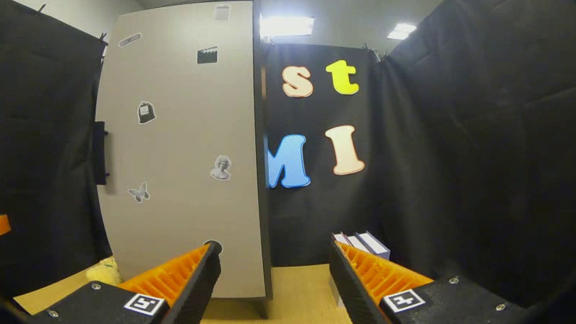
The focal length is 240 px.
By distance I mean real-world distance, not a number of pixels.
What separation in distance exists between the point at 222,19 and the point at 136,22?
0.671 ft

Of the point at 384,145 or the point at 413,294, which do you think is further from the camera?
the point at 384,145

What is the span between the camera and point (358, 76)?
44.89 inches

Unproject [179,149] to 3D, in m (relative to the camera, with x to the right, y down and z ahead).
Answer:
(-0.194, -0.024, 0.384)

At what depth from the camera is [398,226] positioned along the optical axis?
0.911 m

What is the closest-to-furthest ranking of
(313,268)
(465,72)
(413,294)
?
(413,294)
(465,72)
(313,268)

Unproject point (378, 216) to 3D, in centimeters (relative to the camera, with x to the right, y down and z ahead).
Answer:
(41.9, 29.0, 99.9)

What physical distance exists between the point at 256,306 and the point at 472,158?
82.1 cm

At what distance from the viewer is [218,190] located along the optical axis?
40.1 cm

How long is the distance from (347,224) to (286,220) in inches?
10.70

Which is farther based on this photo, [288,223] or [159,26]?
[288,223]

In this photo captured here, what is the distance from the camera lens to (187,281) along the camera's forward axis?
0.099 m

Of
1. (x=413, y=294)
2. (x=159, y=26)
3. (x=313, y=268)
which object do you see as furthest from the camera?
(x=313, y=268)

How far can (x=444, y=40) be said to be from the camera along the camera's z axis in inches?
24.14

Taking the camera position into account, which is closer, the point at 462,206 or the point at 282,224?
the point at 462,206

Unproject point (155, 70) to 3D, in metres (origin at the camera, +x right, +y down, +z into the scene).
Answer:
(-0.258, -0.199, 0.365)

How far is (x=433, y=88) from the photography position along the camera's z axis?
75.4cm

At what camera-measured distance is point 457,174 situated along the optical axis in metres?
0.665

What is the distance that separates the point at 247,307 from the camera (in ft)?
1.645

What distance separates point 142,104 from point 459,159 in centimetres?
93.1

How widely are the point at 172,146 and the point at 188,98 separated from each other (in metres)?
0.105

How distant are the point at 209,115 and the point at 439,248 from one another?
0.931 metres

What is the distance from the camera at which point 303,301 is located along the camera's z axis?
21.57 inches
